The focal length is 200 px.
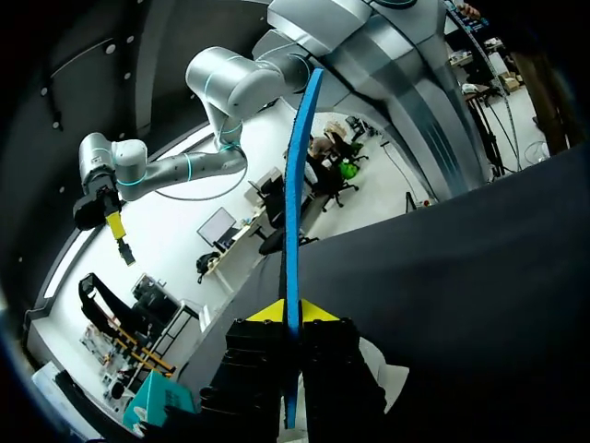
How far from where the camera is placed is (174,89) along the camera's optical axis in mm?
2160

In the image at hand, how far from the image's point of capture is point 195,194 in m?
2.92

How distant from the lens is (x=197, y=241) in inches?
108.78

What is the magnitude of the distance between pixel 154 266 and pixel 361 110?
3.03 metres

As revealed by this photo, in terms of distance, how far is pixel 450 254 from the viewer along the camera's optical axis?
0.22 m

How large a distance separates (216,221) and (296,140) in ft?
10.06

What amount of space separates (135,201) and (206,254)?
4.849 ft

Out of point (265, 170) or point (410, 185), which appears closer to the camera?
point (410, 185)

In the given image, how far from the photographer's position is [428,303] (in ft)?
0.65

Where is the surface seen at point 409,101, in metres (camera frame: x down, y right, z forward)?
(-0.347, 0.322, 0.385)

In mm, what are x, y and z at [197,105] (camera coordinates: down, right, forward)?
(-2258, -1792, 2819)

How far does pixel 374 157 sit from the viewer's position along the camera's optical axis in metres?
3.32

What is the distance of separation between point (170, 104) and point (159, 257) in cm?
258.9

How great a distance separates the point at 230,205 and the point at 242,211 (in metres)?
0.24

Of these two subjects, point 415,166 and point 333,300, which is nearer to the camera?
point 333,300

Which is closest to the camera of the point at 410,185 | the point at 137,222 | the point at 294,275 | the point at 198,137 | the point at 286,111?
the point at 294,275

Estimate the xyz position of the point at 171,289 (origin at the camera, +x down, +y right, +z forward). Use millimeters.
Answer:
(926, -1801, 2356)

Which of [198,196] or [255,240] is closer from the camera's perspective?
[255,240]

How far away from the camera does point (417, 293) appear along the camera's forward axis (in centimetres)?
22.6

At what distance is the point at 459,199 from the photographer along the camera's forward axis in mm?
263

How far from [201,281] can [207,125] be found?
2.61m

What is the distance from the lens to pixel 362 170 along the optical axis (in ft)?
10.86

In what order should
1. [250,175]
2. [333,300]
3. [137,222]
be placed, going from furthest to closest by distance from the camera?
[250,175] > [137,222] > [333,300]
